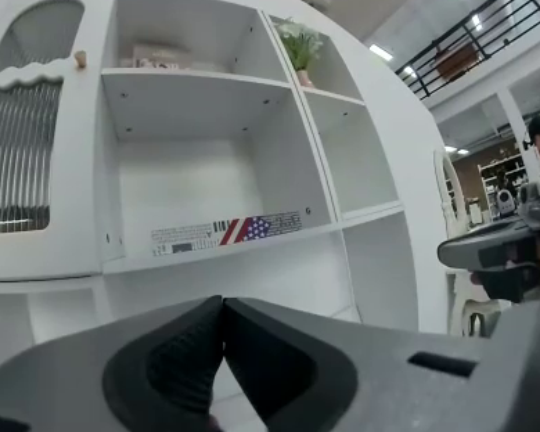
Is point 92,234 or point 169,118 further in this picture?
point 169,118

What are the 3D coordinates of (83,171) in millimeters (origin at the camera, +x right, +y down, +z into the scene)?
(-228, -54, 189)

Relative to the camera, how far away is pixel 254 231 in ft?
1.073

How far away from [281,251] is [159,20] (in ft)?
2.437

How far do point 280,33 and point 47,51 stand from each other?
562mm

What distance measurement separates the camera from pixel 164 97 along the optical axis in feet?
1.089

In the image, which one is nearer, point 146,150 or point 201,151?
point 146,150

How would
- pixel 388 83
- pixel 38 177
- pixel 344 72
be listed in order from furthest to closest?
1. pixel 388 83
2. pixel 344 72
3. pixel 38 177

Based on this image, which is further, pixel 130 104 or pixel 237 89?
pixel 237 89

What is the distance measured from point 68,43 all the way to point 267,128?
0.479m

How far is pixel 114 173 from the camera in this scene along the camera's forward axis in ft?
1.119

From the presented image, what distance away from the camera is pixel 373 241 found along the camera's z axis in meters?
0.660

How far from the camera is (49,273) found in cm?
15.4

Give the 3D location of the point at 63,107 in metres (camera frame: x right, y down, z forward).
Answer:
(-0.279, -0.151, 0.175)

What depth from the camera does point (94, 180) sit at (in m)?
0.204

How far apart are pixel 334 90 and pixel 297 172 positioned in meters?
0.402

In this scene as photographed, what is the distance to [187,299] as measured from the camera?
451 millimetres

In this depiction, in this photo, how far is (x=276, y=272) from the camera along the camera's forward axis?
59.2 cm

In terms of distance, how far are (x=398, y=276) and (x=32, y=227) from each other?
81.3cm

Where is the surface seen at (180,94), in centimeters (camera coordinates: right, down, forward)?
(-16.5, -23.8, 34.1)

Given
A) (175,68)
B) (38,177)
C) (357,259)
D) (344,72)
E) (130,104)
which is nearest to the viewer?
(38,177)

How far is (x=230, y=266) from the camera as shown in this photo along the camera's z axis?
1.713 ft

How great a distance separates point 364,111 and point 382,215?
31.2 centimetres
